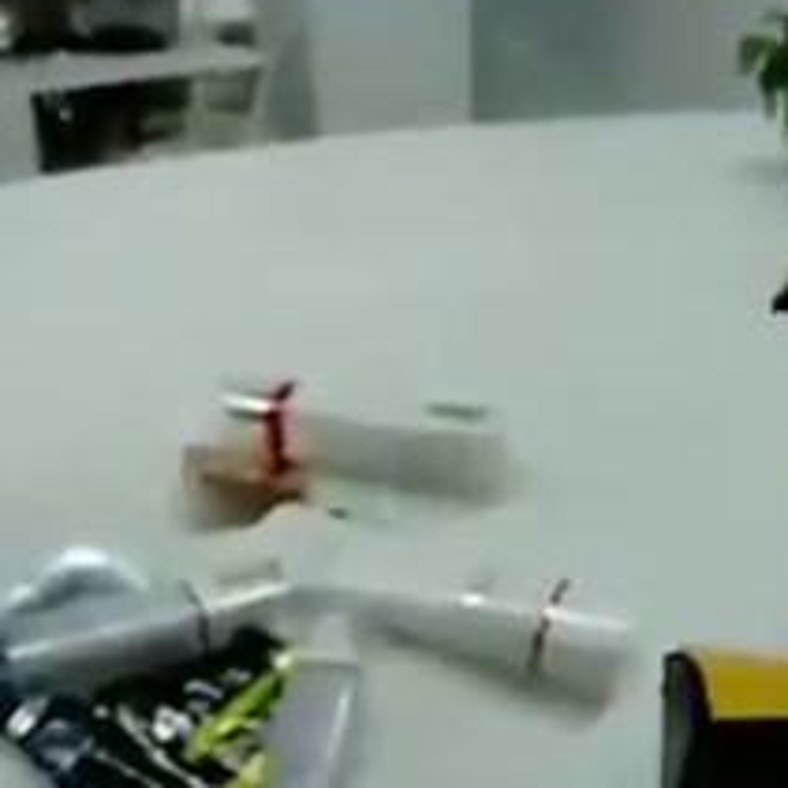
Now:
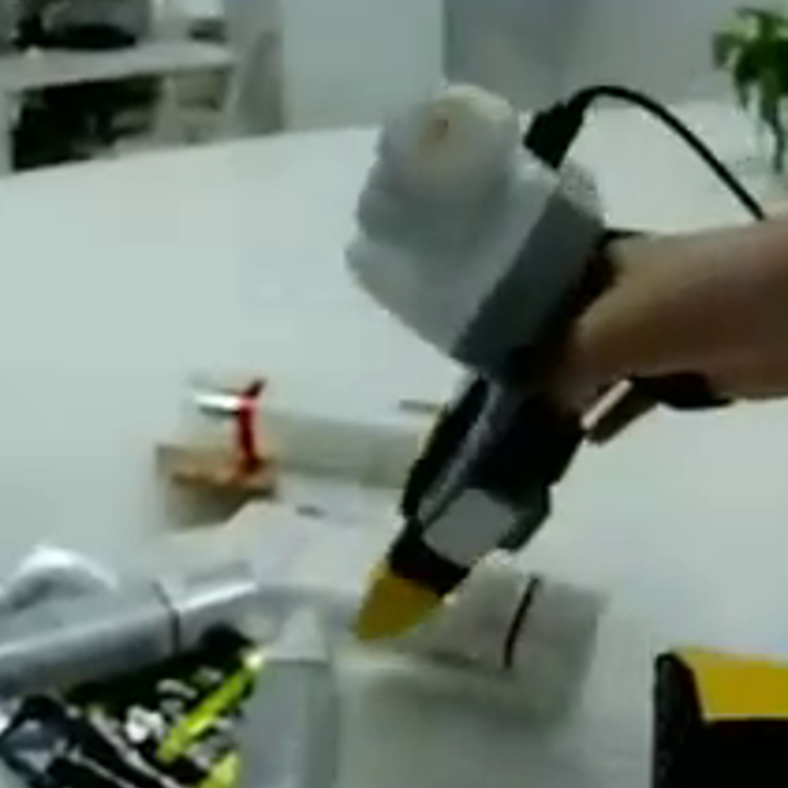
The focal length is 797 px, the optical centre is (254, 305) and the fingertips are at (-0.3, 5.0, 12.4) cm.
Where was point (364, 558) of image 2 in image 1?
[393, 560]
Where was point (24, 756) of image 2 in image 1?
[50, 754]
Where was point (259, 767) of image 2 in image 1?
[286, 767]
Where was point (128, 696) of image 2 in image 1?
[156, 696]
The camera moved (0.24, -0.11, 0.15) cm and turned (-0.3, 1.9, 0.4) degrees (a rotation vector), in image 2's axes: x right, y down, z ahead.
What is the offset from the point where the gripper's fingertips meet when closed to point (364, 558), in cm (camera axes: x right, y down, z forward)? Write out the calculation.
Match in image 1: (393, 560)
Lens distortion: small
With the camera's turn undone = (393, 560) rotated by (0.3, -1.9, -0.4) degrees = (367, 553)
Parallax in y = 553 - 558 = -5 px, too small to triangulate
Estimated depth ~ 35.1 cm
Right of the camera ~ 5.0 cm
Down from the camera ~ 11.6 cm
Offset = (right, down, depth) - fingertips = (5.0, 11.6, 35.1) - (-0.3, 5.0, 12.4) = (5.3, 6.6, 22.7) cm
Between the fingers? no
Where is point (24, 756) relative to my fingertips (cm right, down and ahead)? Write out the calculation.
Match in image 1: (50, 754)
Lens distortion: too large to triangulate
Estimated depth ~ 26.2 cm
Right of the camera ~ -8.9 cm
Down from the camera ~ 17.4 cm
Offset = (right, down, depth) - fingertips = (-8.9, 17.4, 26.2) - (-0.3, 5.0, 12.4) = (-8.6, 12.4, 13.8) cm
Between the fingers? no
